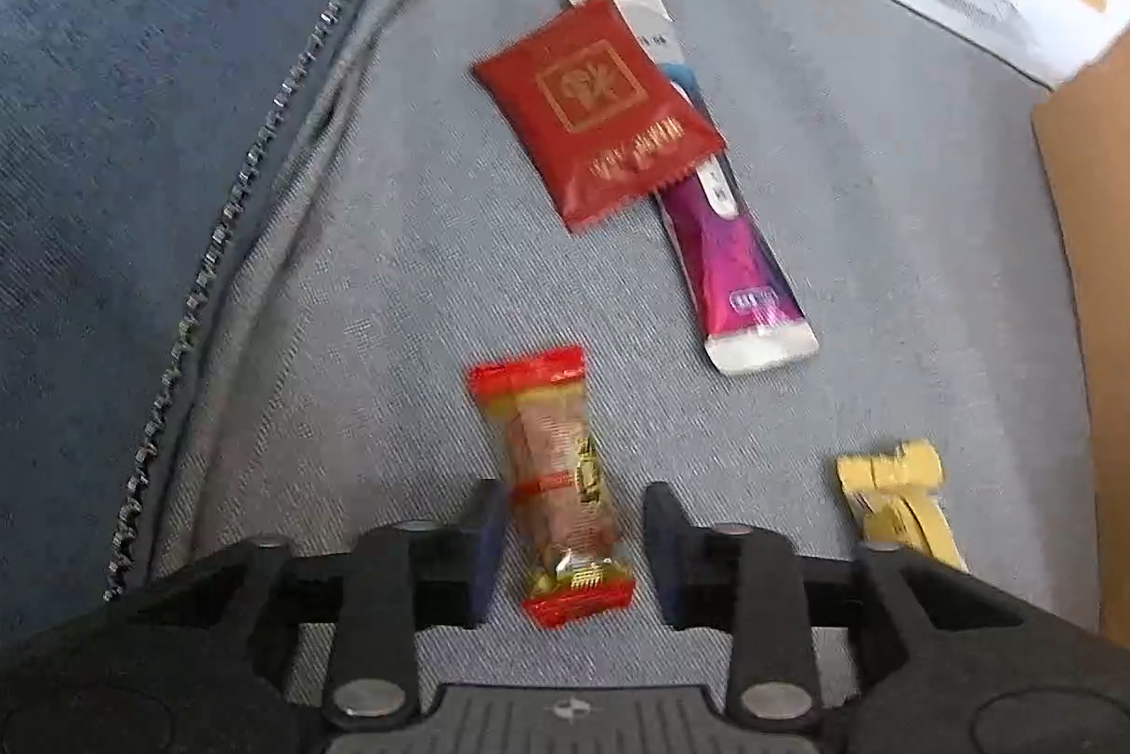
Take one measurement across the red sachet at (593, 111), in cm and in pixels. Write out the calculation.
True span ≈ 5.2 cm
Endpoints: (527, 152), (660, 71)
Span in the image = sqrt((660 - 527)^2 + (152 - 71)^2) = 156 px
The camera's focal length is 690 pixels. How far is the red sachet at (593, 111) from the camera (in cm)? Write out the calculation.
Distance from the camera = focal length * true span / span in the image = 690 * 5.2 / 156 = 23.0 cm
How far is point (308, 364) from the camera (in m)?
0.175
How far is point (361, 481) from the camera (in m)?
0.168
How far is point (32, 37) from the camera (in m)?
0.067
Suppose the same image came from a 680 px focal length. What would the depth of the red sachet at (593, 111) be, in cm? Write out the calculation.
Distance from the camera = focal length * true span / span in the image = 680 * 5.2 / 156 = 22.7 cm
